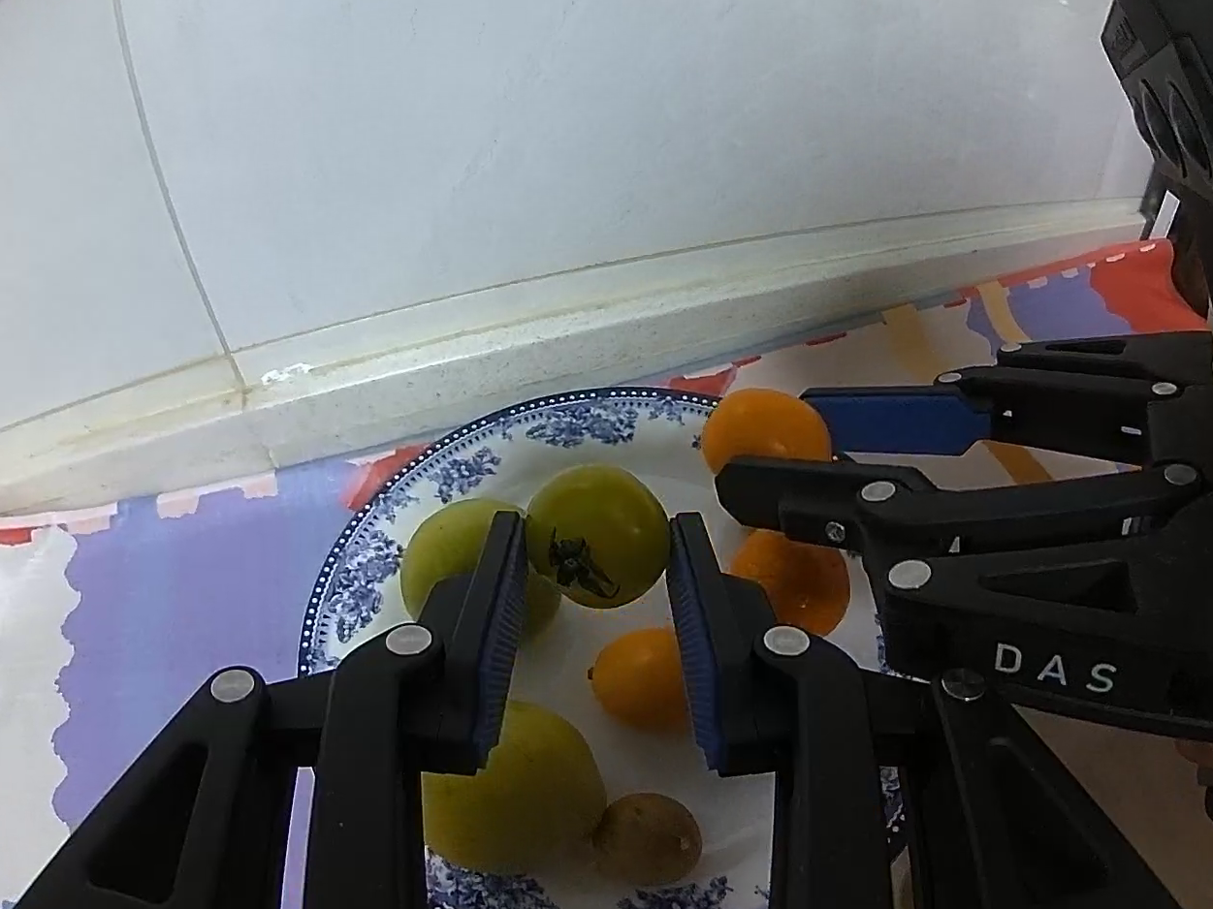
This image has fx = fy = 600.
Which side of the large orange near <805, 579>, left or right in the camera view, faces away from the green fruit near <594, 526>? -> right
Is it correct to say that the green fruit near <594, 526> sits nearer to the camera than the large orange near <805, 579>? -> yes
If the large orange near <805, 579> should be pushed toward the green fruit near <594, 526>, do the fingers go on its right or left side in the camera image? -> right
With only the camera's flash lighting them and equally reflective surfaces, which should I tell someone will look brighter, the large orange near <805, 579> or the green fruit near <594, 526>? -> the green fruit
